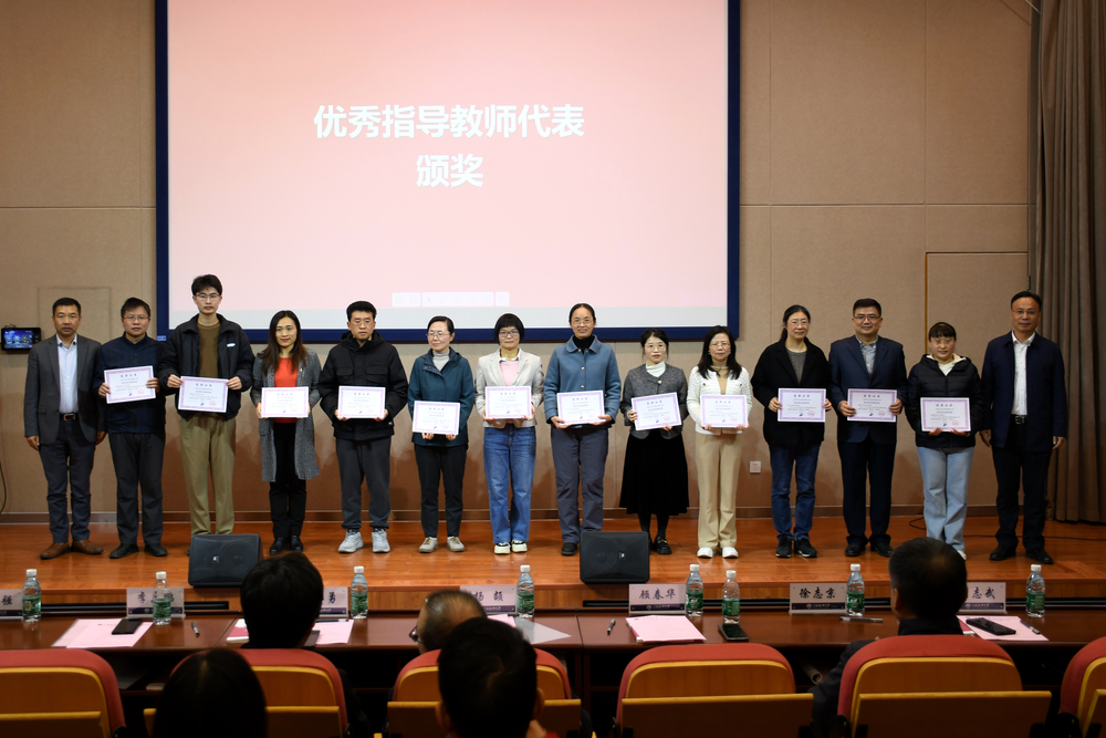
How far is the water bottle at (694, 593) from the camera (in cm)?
373.0
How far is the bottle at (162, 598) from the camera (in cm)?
364.8
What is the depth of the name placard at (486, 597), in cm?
366.0
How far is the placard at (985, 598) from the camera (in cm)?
373.9
